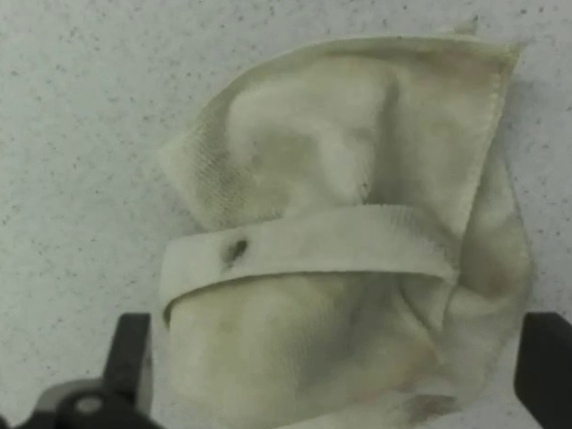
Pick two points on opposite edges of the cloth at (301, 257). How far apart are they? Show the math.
Physical span ≈ 16.0 cm
Opposite edges: (163, 265), (527, 246)
Apparent span = √((527 - 163)² + (265 - 246)²) = 364 px
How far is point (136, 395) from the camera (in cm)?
12.7
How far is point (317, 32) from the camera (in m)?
0.270
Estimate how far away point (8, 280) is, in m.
0.328
